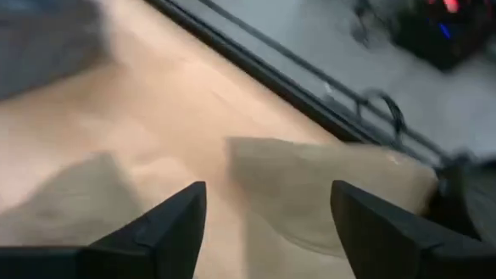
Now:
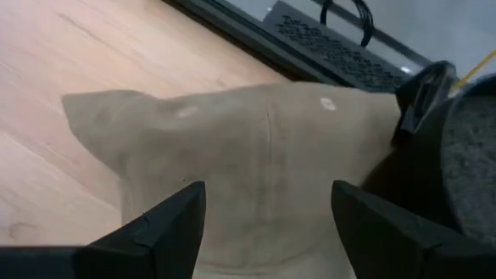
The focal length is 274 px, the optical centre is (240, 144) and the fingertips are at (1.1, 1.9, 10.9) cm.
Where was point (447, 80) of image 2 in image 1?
[469, 163]
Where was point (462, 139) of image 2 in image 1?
[479, 190]
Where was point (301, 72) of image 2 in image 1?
[347, 134]
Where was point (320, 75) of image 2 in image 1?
[361, 137]
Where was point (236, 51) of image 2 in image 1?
[303, 117]
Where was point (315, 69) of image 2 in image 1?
[358, 134]
